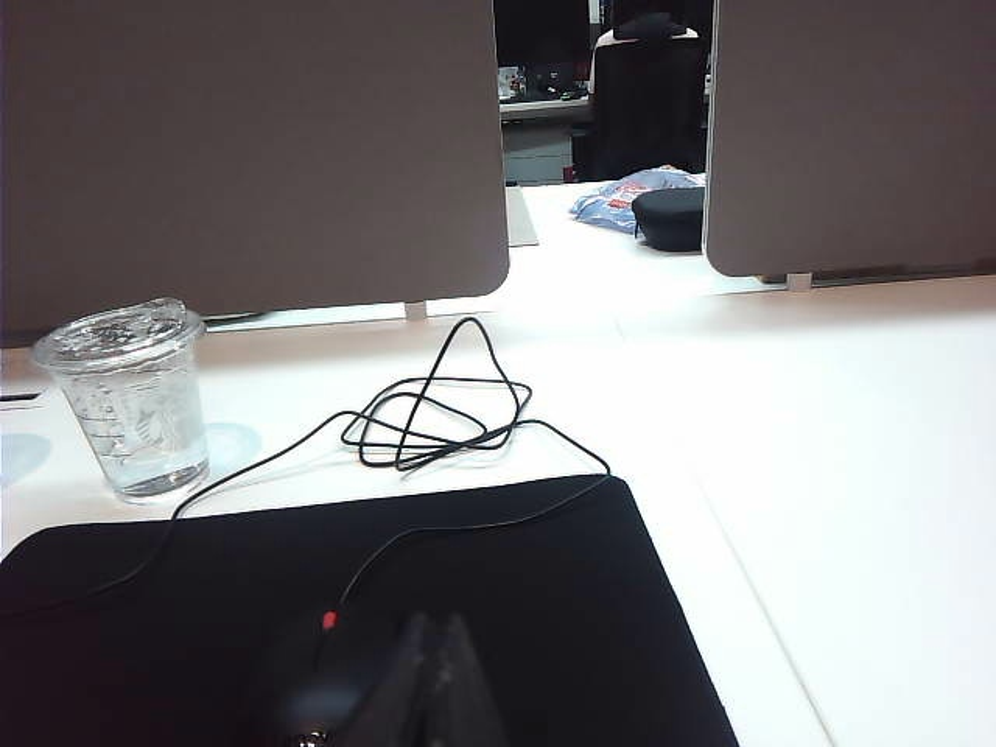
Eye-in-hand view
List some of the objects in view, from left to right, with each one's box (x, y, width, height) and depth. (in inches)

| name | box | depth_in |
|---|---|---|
| black desk mat | [0, 476, 736, 271] | 12.9 |
| black cable | [0, 317, 612, 304] | 20.1 |
| gray desk divider | [2, 0, 507, 344] | 25.8 |
| clear plastic cup | [33, 299, 176, 204] | 16.4 |
| blue plastic bag | [570, 167, 135, 66] | 42.6 |
| black office chair | [574, 39, 133, 142] | 113.5 |
| black case | [632, 187, 73, 65] | 35.2 |
| gray desk divider | [705, 0, 291, 275] | 26.6 |

